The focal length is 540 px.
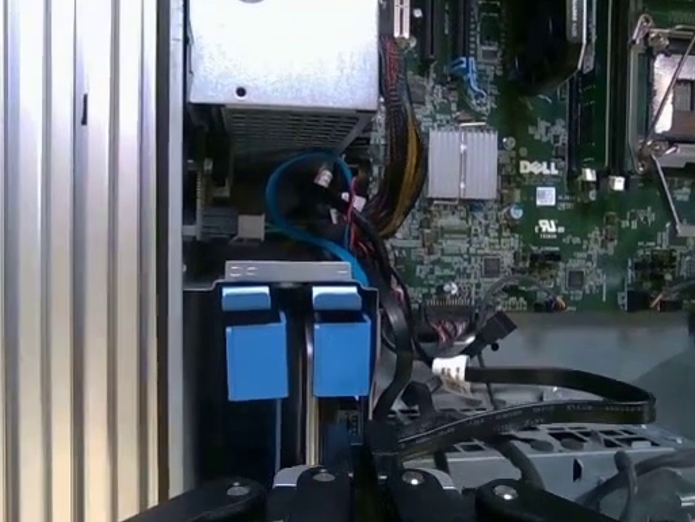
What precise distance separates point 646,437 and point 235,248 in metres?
0.242

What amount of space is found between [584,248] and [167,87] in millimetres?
287

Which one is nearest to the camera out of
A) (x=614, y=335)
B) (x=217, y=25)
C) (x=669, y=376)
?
(x=217, y=25)

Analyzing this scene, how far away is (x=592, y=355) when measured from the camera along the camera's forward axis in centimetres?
37.1

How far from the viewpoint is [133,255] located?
32.2 cm

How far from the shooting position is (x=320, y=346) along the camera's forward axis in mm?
186

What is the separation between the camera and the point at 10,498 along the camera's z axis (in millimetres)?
308

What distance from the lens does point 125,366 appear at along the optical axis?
32.1 centimetres

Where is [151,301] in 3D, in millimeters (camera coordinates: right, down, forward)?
(-122, 25, 324)

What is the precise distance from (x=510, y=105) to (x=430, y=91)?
0.172ft

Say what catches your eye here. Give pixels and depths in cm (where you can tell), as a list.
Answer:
- motherboard (557, 206): 35.1 cm
- blue cable (274, 197)

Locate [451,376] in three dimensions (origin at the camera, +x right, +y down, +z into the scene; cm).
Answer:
(6.1, 6.8, 31.9)

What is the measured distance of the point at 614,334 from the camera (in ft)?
1.226

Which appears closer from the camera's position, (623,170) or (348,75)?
(348,75)

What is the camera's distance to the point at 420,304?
1.089ft

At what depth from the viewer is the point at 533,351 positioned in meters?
0.364

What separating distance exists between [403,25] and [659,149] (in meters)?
0.185

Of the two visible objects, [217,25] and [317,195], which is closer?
[217,25]
